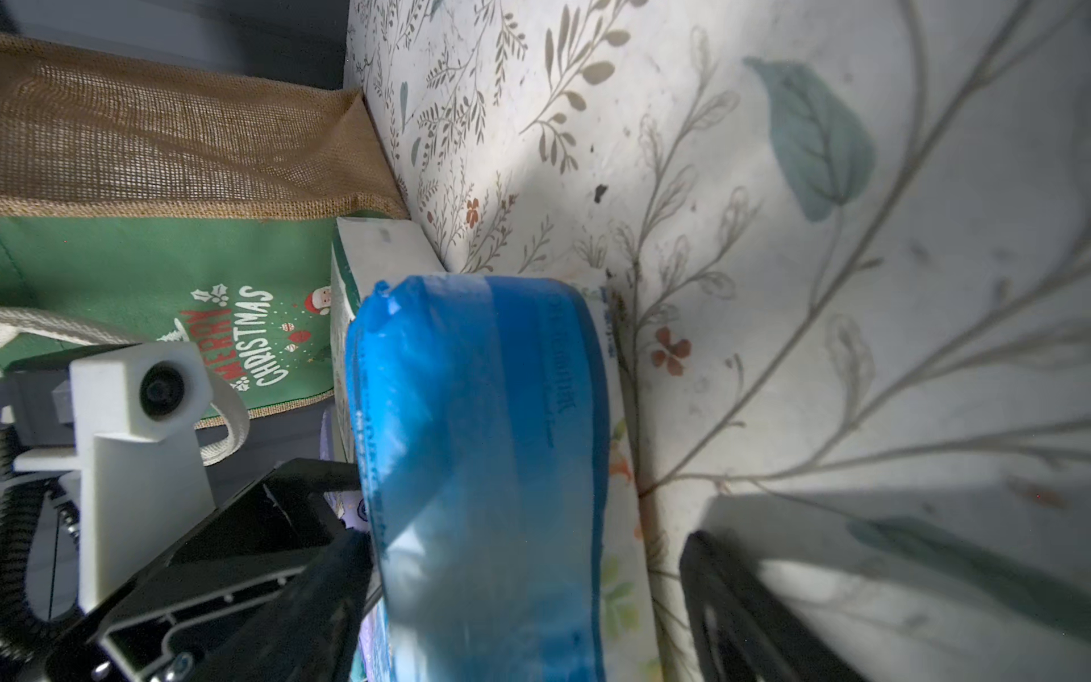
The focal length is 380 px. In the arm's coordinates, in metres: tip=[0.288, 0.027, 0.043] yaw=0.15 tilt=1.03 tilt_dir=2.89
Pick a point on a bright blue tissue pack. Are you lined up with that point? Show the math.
Bright blue tissue pack: at (475, 375)
Where the gripper would land if lowered vertically: (531, 552)
Gap right in the image ~ 0.000 m
Gap up in the image ~ 0.043 m
Image right, in the arm's axes = (cos(yaw), sin(yaw)) = (cos(0.15), sin(0.15)) = (0.989, 0.149)
Image up, in the arm's axes = (-sin(yaw), cos(yaw)) = (-0.149, 0.989)
Move = gap right * image right + gap up * image up = 0.000 * (0.989, 0.149) + 0.043 * (-0.149, 0.989) = (-0.006, 0.043) m
Goal = tip + move = (0.288, 0.027) + (-0.006, 0.043) = (0.282, 0.070) m
Distance to move = sqrt((-0.006)**2 + 0.043**2) = 0.043 m
Lined up (within 0.02 m)? 0.043 >= 0.02, so no
